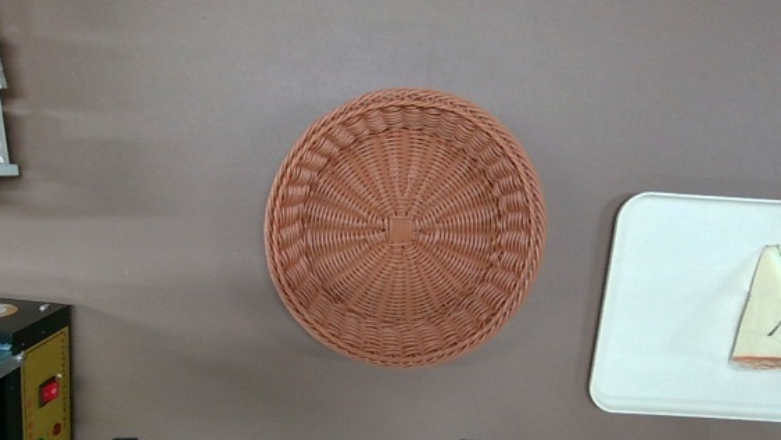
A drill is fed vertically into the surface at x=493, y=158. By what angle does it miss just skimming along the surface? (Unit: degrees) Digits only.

31

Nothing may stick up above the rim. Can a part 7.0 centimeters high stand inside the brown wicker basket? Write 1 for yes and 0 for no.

0

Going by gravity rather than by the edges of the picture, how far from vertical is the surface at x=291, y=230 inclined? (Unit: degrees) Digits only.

39

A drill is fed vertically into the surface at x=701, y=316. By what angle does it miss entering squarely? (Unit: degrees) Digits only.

0

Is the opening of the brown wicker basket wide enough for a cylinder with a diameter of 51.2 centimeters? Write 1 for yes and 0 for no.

0

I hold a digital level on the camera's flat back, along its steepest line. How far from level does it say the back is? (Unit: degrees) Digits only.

7

